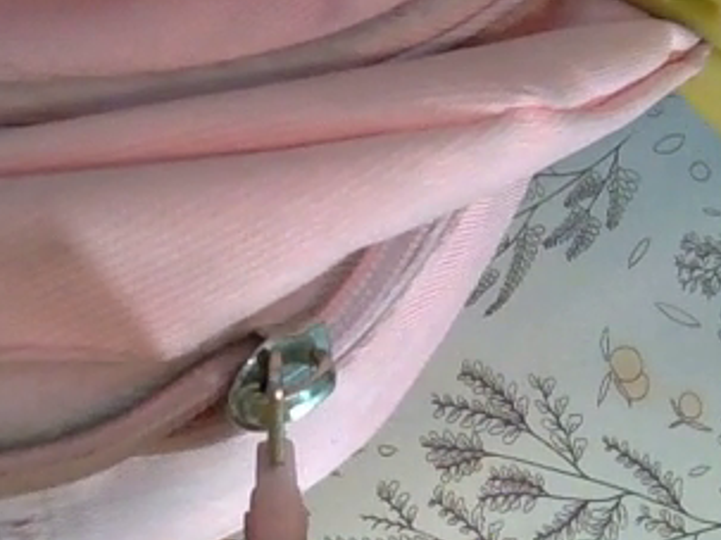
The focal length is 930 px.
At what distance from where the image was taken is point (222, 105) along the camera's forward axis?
0.111 metres

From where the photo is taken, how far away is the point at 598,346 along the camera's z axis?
0.766 ft

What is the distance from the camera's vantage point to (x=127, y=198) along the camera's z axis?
10.5 cm

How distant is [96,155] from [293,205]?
2.4 centimetres

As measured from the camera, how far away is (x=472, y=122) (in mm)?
115

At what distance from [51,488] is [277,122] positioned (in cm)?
5.3

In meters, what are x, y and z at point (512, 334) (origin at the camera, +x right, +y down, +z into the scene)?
(0.035, 0.015, 0.225)

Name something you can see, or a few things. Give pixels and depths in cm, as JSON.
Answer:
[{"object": "metal slider", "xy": [284, 377], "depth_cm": 11.1}]

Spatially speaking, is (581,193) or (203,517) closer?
(203,517)

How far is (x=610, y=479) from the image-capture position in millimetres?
226

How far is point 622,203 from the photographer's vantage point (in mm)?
247

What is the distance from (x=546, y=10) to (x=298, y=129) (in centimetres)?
3.8

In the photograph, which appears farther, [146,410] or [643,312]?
[643,312]

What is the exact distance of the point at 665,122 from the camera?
10.24 inches

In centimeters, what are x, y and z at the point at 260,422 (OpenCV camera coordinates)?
(-1.2, 1.8, 10.8)

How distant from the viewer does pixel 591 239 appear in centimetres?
24.1

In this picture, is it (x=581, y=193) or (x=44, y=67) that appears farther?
(x=581, y=193)

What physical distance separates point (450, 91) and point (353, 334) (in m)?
0.033
